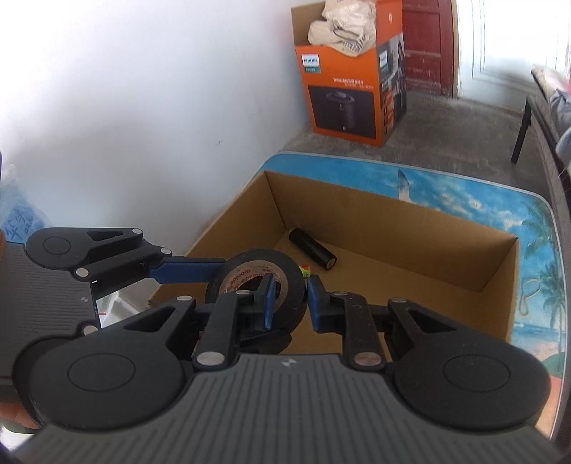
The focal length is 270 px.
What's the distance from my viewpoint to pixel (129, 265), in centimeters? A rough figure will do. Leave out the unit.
15
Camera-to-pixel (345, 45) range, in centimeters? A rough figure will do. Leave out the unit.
97
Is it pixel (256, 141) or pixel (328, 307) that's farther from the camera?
pixel (256, 141)
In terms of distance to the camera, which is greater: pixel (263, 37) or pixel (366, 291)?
pixel (263, 37)
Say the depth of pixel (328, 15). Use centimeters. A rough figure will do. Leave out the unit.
106
